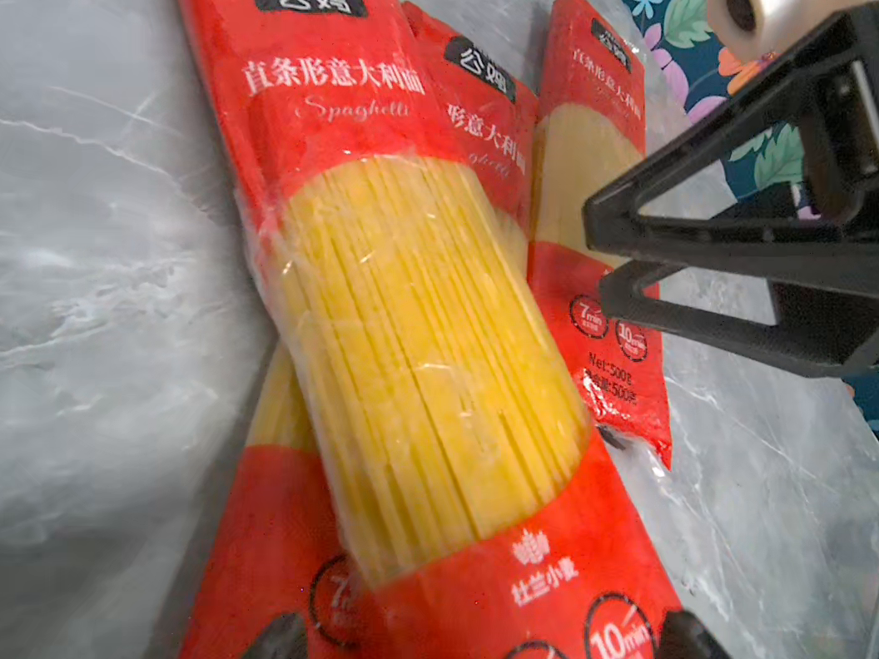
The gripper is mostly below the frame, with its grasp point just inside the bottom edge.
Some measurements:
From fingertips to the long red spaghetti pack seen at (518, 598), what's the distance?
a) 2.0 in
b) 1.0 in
b) 1.0 in

